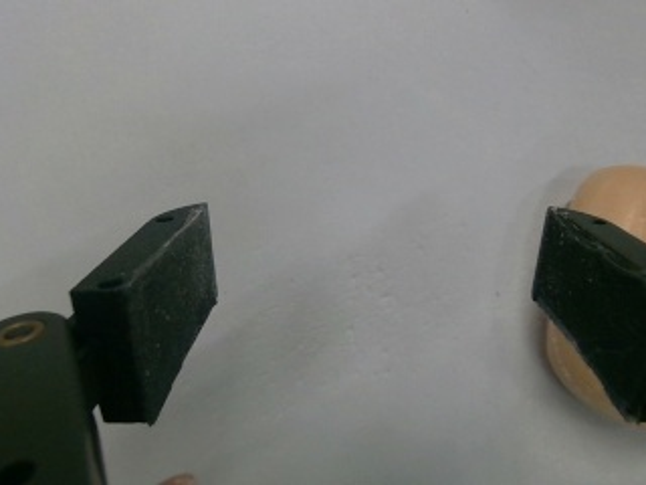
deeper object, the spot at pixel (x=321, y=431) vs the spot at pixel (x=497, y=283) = spot at pixel (x=497, y=283)
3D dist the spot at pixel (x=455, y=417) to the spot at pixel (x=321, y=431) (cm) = 4
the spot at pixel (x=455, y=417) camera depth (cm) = 13
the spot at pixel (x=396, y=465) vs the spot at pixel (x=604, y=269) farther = spot at pixel (x=396, y=465)
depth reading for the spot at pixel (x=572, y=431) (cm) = 13
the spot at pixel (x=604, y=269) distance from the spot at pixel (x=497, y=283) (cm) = 7
